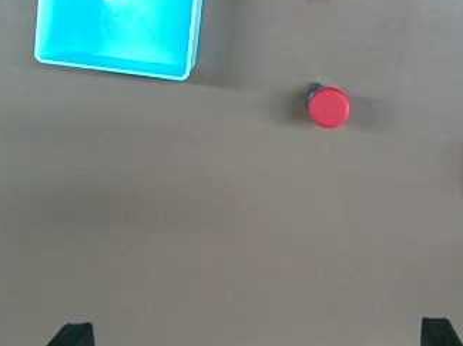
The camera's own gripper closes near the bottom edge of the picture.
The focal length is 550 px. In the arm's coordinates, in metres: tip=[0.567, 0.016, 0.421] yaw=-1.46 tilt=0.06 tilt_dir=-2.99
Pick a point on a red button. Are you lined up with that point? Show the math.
Red button: pixel (328, 104)
Spot straight below the gripper: (286, 125)
Gap right in the picture: about 0.041 m
Gap up in the picture: about 0.030 m
Picture right, in the arm's axes = (cos(yaw), sin(yaw)) = (cos(-1.46), sin(-1.46)) = (0.111, -0.994)
Picture up, in the arm's axes = (-sin(yaw), cos(yaw)) = (0.994, 0.111)
Move = gap right * picture right + gap up * picture up = 0.041 * (0.111, -0.994) + 0.030 * (0.994, 0.111) = (0.034, -0.037) m
New position = tip + move = (0.567, 0.016) + (0.034, -0.037) = (0.601, -0.021) m
Length of the move = sqrt(0.034^2 + (-0.037)^2) = 0.050 m
Lined up (within 0.02 m)? 0.050 >= 0.02, so no
